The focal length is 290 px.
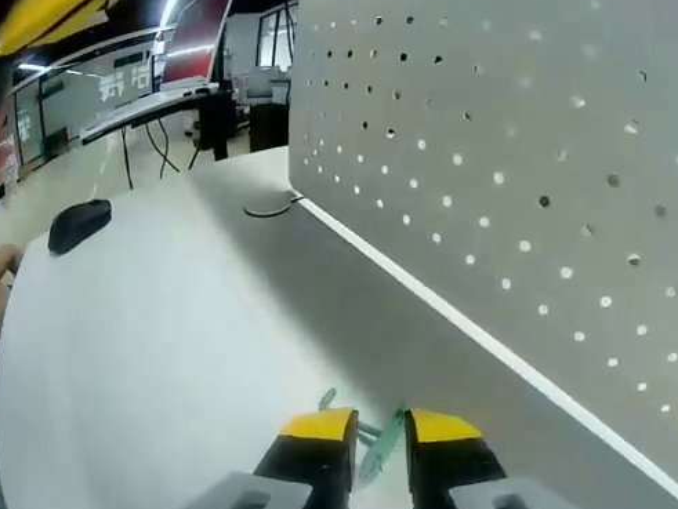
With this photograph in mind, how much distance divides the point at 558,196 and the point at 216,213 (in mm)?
293

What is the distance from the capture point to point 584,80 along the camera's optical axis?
7.1 cm

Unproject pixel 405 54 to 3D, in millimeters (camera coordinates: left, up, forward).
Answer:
(-35, 120, 141)

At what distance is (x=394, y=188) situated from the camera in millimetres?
189

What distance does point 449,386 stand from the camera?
0.466ft

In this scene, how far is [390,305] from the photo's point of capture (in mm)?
193

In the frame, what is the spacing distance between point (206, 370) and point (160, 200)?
0.259 metres

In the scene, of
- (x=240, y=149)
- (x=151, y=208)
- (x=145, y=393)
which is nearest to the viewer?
(x=145, y=393)

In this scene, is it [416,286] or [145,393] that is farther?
[416,286]

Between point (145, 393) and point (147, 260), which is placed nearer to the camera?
point (145, 393)

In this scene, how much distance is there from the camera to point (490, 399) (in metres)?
0.133

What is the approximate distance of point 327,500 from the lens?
0.051 m

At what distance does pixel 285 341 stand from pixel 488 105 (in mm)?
170

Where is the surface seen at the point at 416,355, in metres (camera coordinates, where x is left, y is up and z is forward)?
(-0.045, -0.059, 0.161)

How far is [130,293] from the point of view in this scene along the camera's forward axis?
189mm

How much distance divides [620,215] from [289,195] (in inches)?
11.83

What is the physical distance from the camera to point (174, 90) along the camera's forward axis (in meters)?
0.482

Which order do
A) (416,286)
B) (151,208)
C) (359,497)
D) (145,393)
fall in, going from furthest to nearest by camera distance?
(151,208), (416,286), (145,393), (359,497)

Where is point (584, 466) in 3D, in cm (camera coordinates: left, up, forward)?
(-13.4, -12.0, 8.5)

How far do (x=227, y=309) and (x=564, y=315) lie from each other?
0.664ft

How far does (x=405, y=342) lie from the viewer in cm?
16.8

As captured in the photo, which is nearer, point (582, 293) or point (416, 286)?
point (582, 293)

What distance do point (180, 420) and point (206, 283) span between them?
0.350ft
